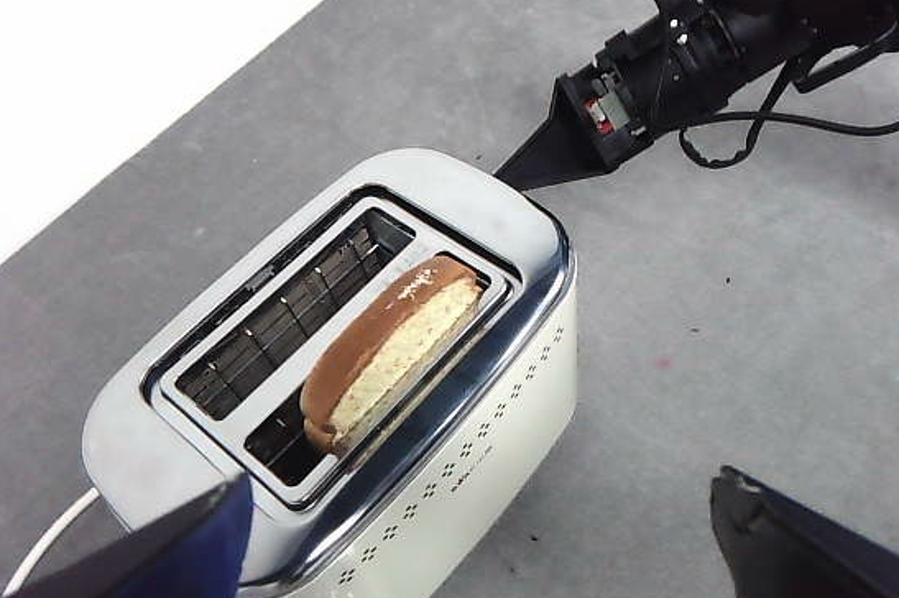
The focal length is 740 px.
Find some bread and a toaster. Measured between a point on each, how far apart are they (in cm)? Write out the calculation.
Bread: at (418, 314), depth ≈ 32.2 cm
Toaster: at (357, 536), depth ≈ 32.6 cm
Difference across the image ≈ 10.0 cm
Depth difference = 32.6 - 32.2 = 0.4 cm
Distance = sqrt(difference across the image^2 + depth difference^2) = sqrt(10.0^2 + 0.4^2) = 10.0 cm
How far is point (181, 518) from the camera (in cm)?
11.0
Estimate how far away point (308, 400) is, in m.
0.314
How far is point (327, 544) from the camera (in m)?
0.319
